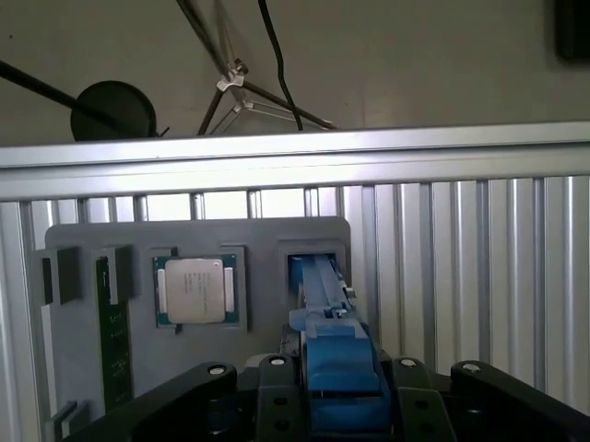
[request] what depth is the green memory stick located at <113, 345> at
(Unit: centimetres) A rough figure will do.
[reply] Maybe 24 centimetres.
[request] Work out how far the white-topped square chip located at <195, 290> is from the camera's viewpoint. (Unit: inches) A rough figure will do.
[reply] 9 inches or so.
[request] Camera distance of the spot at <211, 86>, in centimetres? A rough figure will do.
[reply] Roughly 106 centimetres from the viewpoint.
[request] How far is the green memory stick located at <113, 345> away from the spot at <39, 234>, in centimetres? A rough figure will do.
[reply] ~10 centimetres
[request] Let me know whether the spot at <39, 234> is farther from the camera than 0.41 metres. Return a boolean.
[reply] False
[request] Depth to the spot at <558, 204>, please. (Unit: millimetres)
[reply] It's 265 millimetres away.
